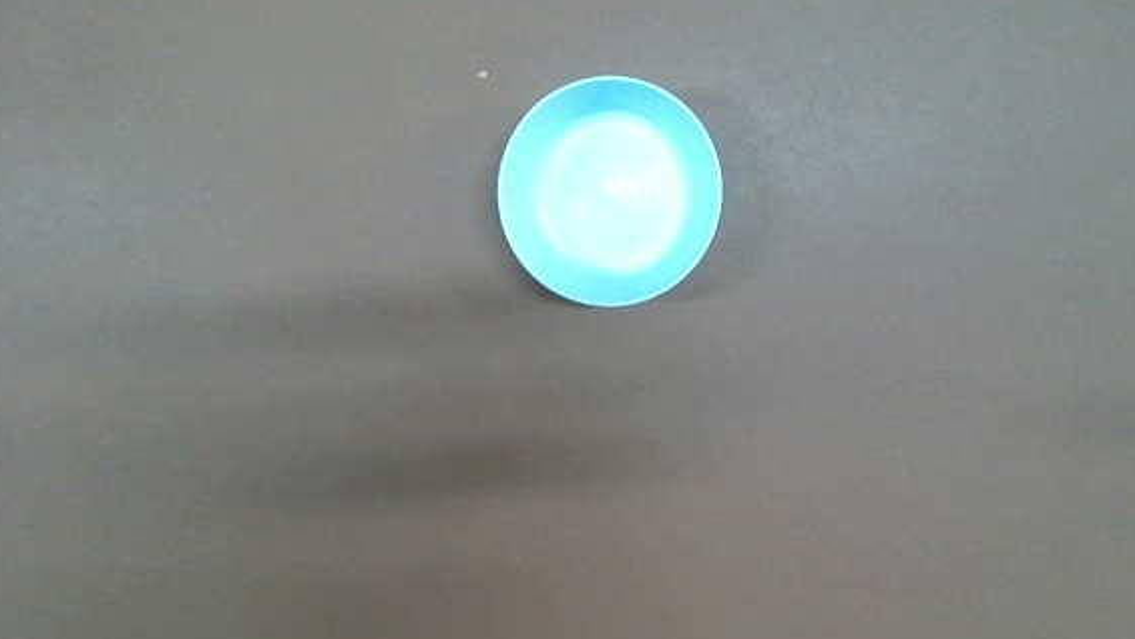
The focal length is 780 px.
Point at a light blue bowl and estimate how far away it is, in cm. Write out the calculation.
Location: (607, 173)
Endpoints: (610, 77), (610, 306)
Size in pixels = 306 - 77 = 229 px
Physical size ≈ 12.5 cm
Distance = focal length · physical size / size in pixels = 780 · 12.5 / 229 = 42.6 cm
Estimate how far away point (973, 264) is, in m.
0.454
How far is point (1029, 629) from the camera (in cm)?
50.1
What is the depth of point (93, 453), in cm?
50.0
